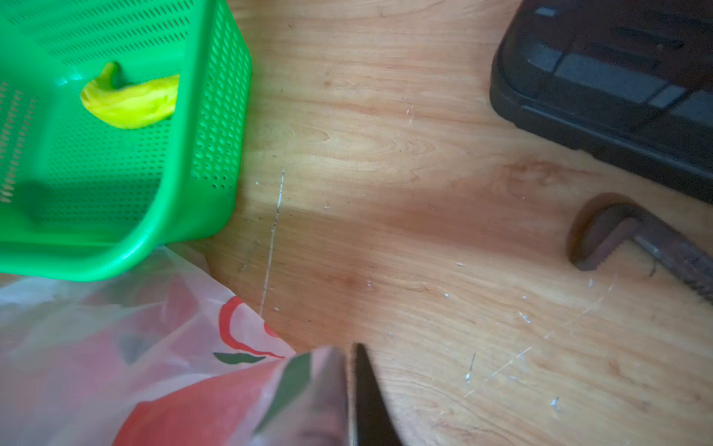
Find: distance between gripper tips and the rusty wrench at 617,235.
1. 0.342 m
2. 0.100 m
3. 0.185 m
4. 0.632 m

3

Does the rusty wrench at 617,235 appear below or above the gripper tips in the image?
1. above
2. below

1

